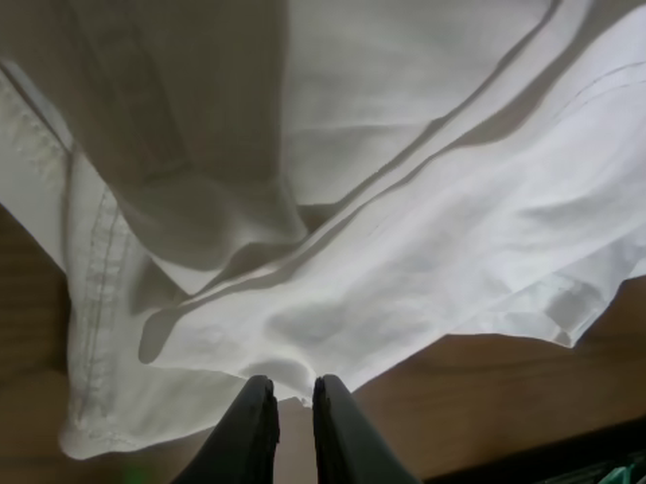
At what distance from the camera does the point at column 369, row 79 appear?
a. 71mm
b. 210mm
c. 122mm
a
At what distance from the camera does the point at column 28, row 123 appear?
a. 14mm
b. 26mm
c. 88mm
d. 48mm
c
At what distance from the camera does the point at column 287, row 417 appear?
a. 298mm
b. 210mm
b
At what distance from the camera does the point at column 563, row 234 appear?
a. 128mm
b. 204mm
a
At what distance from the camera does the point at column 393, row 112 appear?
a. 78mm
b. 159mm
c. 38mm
a
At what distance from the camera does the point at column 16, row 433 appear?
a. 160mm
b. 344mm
a
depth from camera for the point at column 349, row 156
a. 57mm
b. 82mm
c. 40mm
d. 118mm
b
